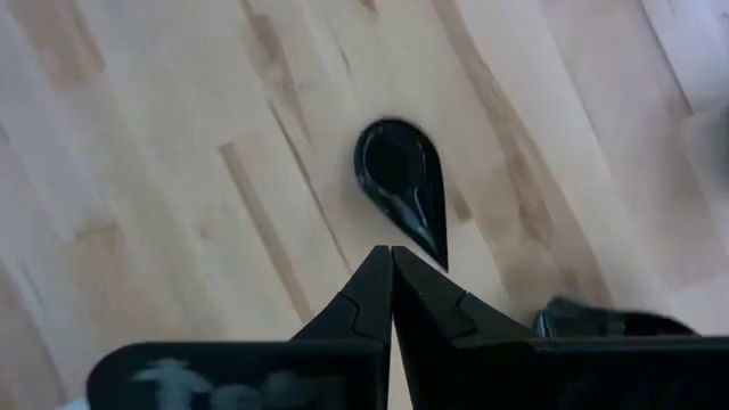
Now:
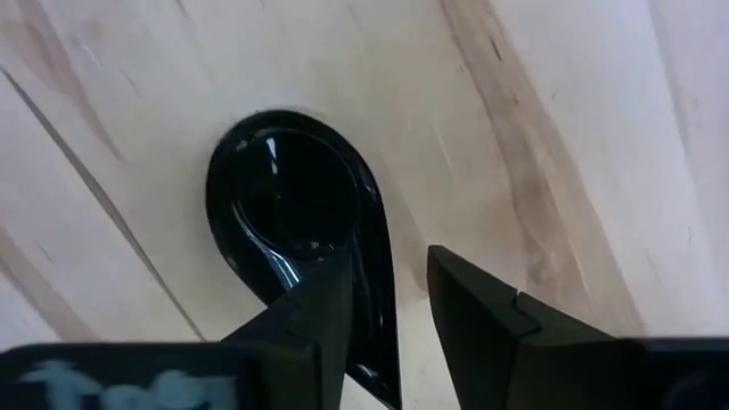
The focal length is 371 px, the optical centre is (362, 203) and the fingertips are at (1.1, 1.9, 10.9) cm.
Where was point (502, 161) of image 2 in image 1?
[500, 147]
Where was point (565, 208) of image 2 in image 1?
[535, 172]
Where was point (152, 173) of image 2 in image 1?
[326, 149]
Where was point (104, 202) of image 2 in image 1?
[300, 163]
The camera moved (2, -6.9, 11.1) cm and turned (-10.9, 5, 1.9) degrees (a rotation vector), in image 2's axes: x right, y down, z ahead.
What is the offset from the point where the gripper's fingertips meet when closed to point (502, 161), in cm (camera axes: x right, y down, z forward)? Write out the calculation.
Same point in image 1: (500, 147)
Lens distortion: small
With the camera's turn undone = (500, 147) rotated by (10.9, -5, -1.9) degrees = (467, 70)
Disparity in y = 70 - 161 = -91 px
Pixels from centre = 70 - 203 = -133 px
Depth = (focal length · move down - pixels from centre · move ahead) / disparity = (371 · (-6.9) - (-133) · 11.1) / (-91) = (-2559.9 - (-1476.3)) / (-91) = -1083.6 / (-91) = 11.9 cm
Right of the camera = (x - centre x) · depth / focal length = (502 - 362) · 11.9 / 371 = 4.5 cm
Down from the camera = (y - centre y) · depth / focal length = (161 - 203) · 11.9 / 371 = -1.3 cm
Offset = (right, down, depth) - fingertips = (4.5, -1.3, 11.9) - (1.1, 1.9, 10.9) = (3.4, -3.2, 1.0) cm
If I closed now, would that point be between the fingertips? no
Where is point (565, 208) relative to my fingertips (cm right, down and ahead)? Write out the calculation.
Same point in image 1: (535, 172)
Lens distortion: small
With the camera's turn undone = (535, 172) rotated by (10.9, -5, -1.9) degrees = (500, 96)
Disparity in y = 96 - 208 = -112 px
Pixels from centre = 96 - 203 = -107 px
Depth = (focal length · move down - pixels from centre · move ahead) / disparity = (371 · (-6.9) - (-107) · 11.1) / (-112) = (-2559.9 - (-1187.7)) / (-112) = -1372.2 / (-112) = 12.3 cm
Right of the camera = (x - centre x) · depth / focal length = (565 - 362) · 12.3 / 371 = 6.7 cm
Down from the camera = (y - centre y) · depth / focal length = (208 - 203) · 12.3 / 371 = 0.2 cm
Offset = (right, down, depth) - fingertips = (6.7, 0.2, 12.3) - (1.1, 1.9, 10.9) = (5.6, -1.7, 1.4) cm
If I closed now, would that point be between the fingertips? no
